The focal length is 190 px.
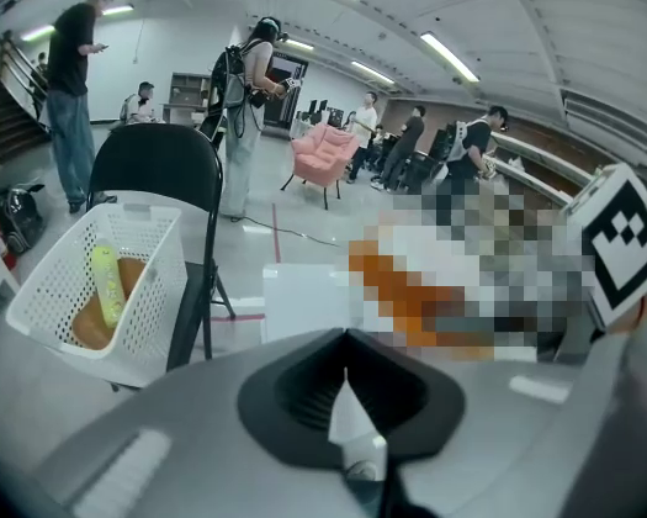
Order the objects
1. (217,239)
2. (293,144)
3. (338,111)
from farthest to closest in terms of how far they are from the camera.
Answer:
(338,111), (293,144), (217,239)

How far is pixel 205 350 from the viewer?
1.567 feet

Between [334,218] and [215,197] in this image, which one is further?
[334,218]

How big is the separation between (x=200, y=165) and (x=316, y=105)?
447.5cm

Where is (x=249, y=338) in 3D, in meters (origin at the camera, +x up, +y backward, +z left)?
(-0.365, -0.809, 0.338)

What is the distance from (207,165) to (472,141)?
1.943 m

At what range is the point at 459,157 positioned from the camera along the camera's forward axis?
1309mm

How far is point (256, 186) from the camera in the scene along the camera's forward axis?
2.010 m

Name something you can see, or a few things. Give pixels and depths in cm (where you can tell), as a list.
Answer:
- table (306,290): 56.0 cm
- basket (53,280)

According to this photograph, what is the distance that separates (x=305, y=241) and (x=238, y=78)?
4.170 feet

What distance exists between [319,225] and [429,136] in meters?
4.317

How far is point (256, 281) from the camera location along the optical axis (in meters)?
1.067

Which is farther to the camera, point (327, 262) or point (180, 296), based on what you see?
point (327, 262)

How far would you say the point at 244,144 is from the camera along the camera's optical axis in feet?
3.787

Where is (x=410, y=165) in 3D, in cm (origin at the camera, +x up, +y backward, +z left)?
(146.5, -251.3, -137.5)

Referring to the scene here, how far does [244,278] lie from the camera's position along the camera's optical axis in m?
1.061

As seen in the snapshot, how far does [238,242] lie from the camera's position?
1.264 metres

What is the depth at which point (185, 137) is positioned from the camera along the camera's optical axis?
354 mm
